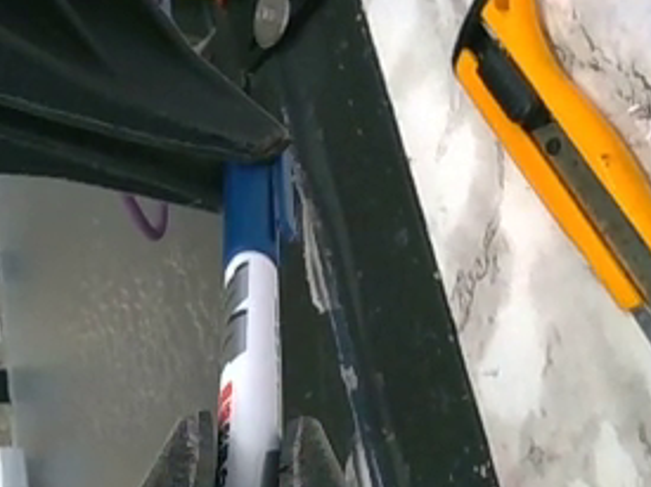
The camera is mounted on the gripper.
(1) From where this photo was taken, how far away is point (x=147, y=254)?
Solution: 557 mm
(2) How far does point (x=479, y=27) lie from the point of view of this shot?
Solution: 320 mm
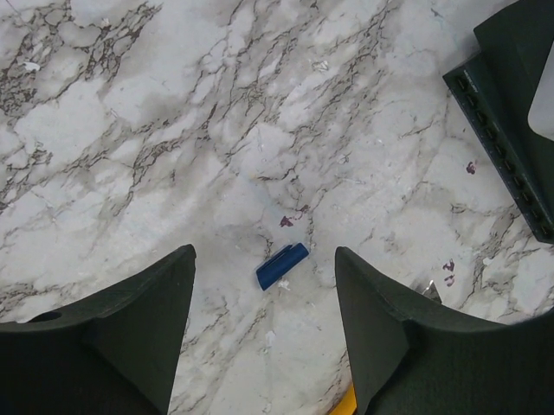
(3) From where this photo was taken, how far away is point (x=269, y=122)?
Solution: 241 mm
(4) How far does point (x=65, y=387) lie from the point of view of this shot?
Solution: 61 mm
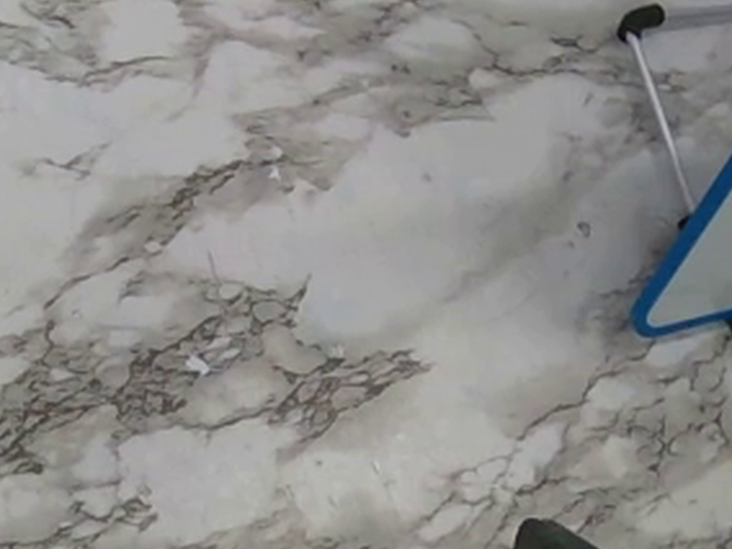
(5) From where this photo was taken, how far away is point (x=576, y=166)?
Solution: 462 mm
(6) How far does point (x=233, y=91) lie from the point of view of this shot?
Solution: 410 mm
